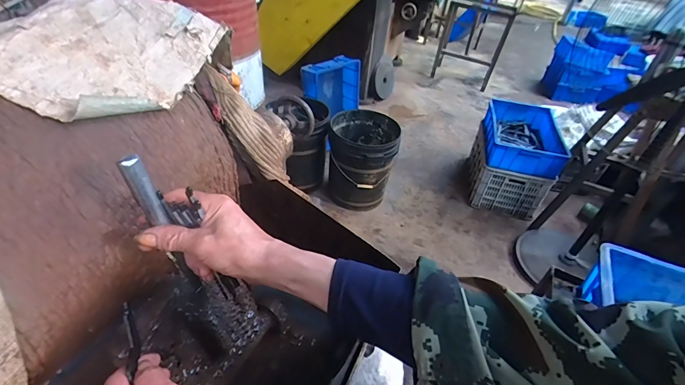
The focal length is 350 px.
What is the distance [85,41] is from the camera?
0.435 meters

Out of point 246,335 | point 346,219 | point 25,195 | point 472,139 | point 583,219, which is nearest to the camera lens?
point 25,195

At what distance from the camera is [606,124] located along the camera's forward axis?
1.692 metres

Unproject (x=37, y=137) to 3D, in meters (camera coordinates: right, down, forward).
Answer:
(-0.304, -0.055, 0.353)

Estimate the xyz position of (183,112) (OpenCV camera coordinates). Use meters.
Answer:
(-0.226, -0.114, 0.502)

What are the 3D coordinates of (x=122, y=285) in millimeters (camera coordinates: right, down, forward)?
(-250, 105, 403)

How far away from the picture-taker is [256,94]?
77.75 inches

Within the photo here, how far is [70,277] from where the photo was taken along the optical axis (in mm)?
339

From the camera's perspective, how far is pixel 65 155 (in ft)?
1.191

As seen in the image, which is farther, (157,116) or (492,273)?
(492,273)

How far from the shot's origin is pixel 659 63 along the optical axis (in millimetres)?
1309

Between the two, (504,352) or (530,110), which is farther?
(530,110)

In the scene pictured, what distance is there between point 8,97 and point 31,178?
0.327 feet

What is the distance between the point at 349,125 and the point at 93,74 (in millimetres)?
1613

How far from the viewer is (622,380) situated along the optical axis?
0.229 metres

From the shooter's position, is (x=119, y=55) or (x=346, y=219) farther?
(x=346, y=219)

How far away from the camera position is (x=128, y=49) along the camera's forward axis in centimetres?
46.7

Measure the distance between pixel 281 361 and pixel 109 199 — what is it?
1.159 ft

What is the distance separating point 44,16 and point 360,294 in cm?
49.1

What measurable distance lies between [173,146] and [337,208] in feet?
4.961

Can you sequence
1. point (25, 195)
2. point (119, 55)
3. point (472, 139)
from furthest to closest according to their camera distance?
point (472, 139) > point (119, 55) > point (25, 195)

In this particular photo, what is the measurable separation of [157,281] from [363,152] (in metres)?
1.329

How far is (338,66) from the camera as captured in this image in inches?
88.81
